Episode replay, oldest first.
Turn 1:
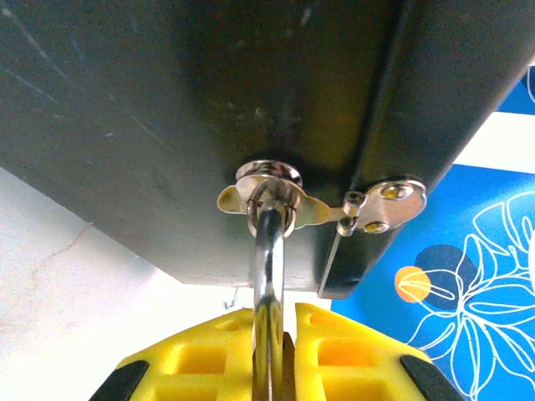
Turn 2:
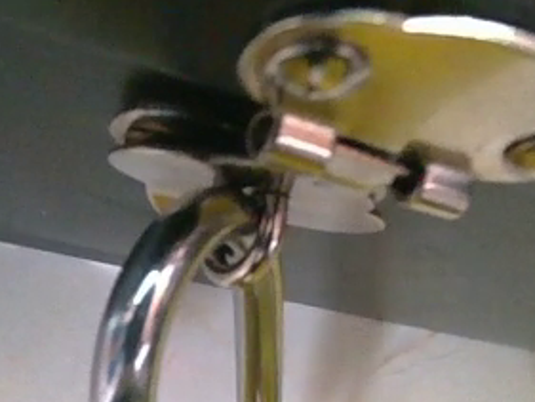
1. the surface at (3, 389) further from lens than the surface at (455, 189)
yes
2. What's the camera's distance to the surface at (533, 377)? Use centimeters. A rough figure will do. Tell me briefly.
The camera is 15 centimetres from the surface at (533, 377).
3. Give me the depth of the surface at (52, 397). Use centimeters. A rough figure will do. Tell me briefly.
I'd estimate 10 centimetres.
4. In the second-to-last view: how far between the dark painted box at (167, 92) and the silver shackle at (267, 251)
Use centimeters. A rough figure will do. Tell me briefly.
Roughly 4 centimetres in a straight line.
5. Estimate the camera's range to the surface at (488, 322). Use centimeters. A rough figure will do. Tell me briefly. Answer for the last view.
Depth: 13 centimetres.
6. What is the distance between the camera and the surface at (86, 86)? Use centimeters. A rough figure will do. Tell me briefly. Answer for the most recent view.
Somewhere near 5 centimetres.
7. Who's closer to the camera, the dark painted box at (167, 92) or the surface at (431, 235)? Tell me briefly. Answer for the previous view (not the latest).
Looks like the dark painted box at (167, 92).
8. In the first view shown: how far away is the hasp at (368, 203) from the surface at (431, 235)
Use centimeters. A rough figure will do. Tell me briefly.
About 58 centimetres, straight-line.
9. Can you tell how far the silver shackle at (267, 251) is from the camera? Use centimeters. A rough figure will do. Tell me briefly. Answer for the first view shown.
Around 7 centimetres.
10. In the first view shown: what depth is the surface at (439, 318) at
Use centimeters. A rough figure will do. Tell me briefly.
Its depth is about 55 centimetres.
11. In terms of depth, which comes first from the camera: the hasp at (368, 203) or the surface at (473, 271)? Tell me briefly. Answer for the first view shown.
Pretty sure it's the hasp at (368, 203).
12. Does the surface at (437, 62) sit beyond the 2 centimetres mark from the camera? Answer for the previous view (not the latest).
yes
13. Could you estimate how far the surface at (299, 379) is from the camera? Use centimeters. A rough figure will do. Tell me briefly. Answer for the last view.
About 12 centimetres.
